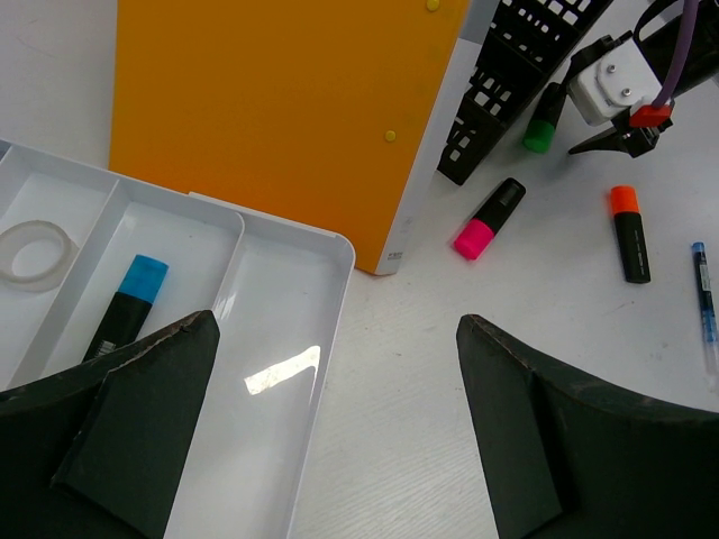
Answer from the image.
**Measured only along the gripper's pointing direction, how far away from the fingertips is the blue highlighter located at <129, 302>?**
4.0 in or so.

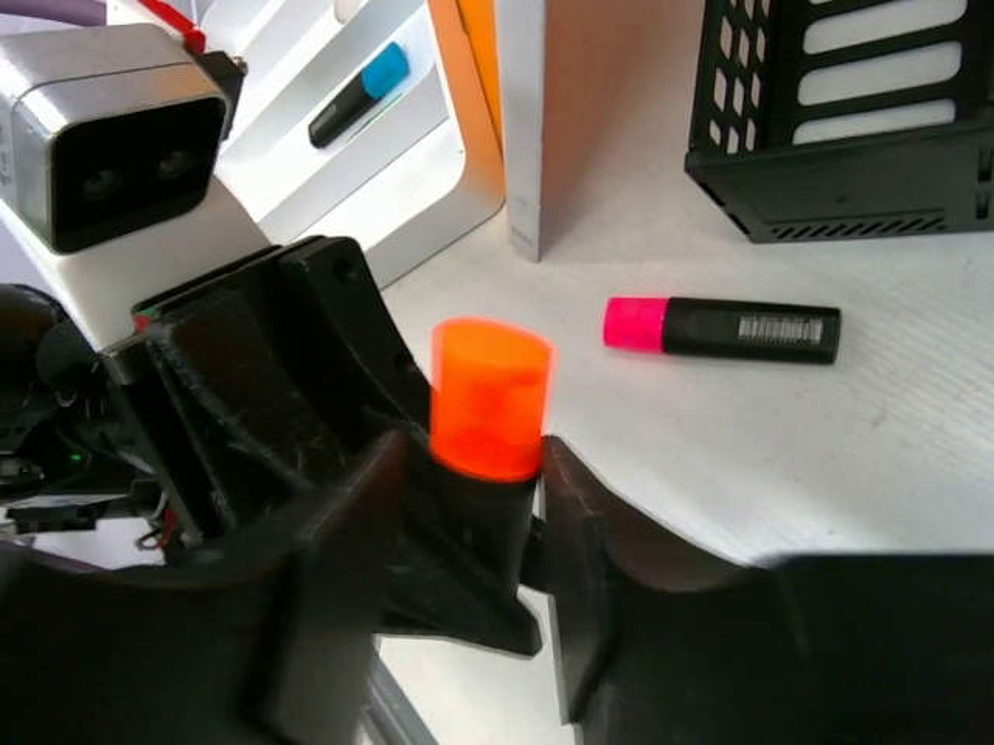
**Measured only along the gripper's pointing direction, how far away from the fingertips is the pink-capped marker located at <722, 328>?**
4.2 in or so.

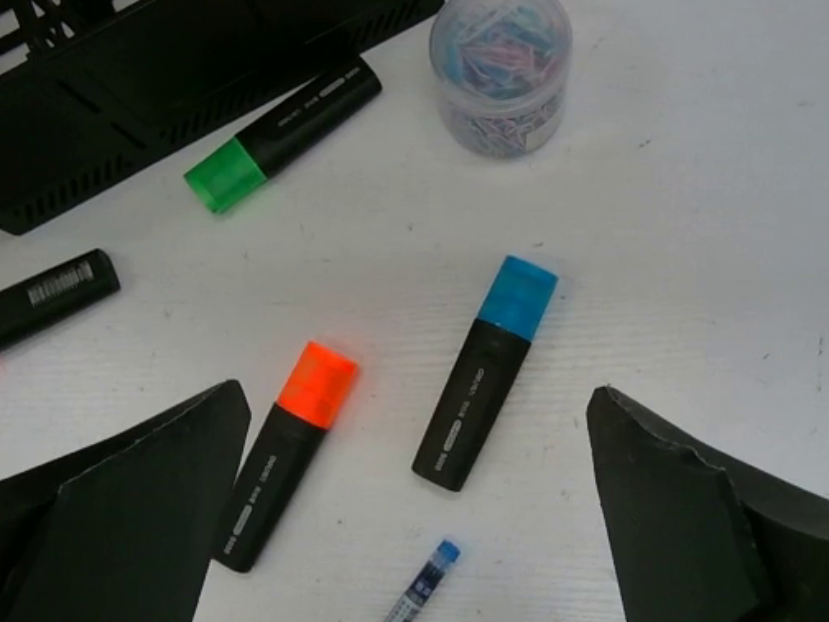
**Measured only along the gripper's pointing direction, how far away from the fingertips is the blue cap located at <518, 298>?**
4.3 in or so.

